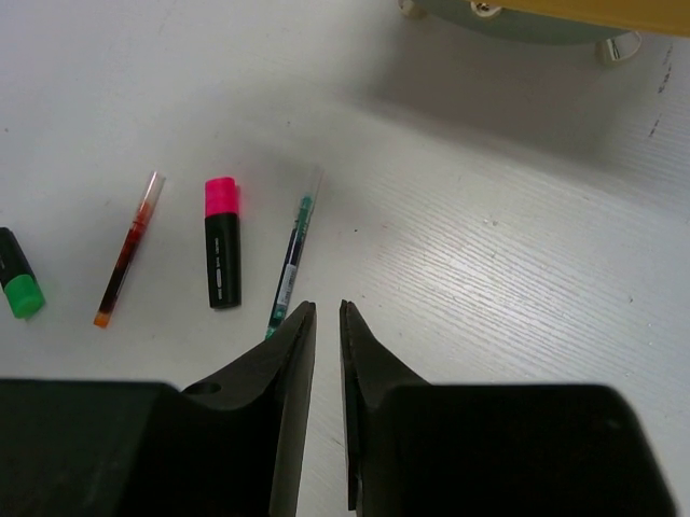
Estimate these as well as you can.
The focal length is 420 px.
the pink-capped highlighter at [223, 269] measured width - 0.026 m
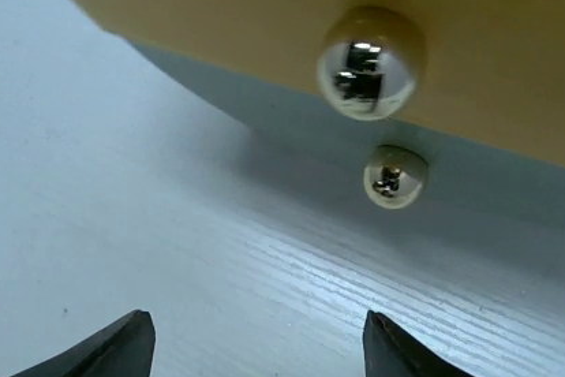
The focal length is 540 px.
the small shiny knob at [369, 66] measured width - 0.020 m
